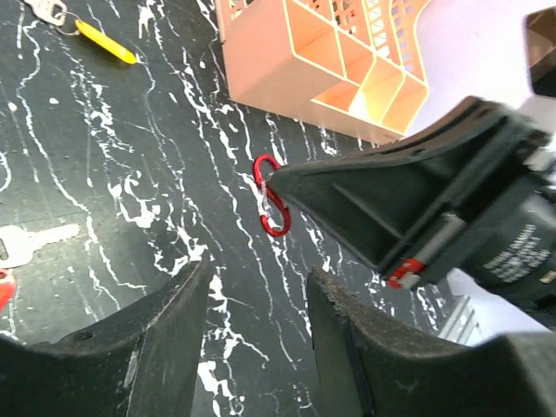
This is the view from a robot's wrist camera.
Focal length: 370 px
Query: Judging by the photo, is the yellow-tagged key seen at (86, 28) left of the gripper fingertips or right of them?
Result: left
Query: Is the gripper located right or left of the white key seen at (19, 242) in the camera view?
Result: right
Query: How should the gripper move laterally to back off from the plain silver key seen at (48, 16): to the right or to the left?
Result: right
